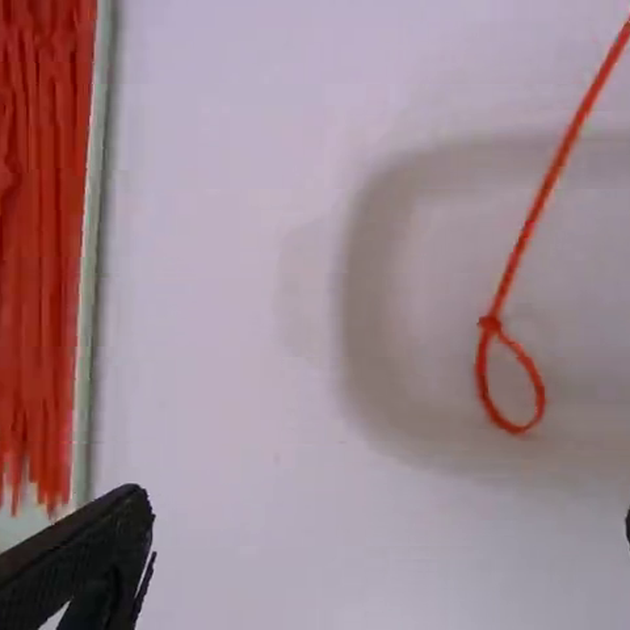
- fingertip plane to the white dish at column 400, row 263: 0.167 meters.
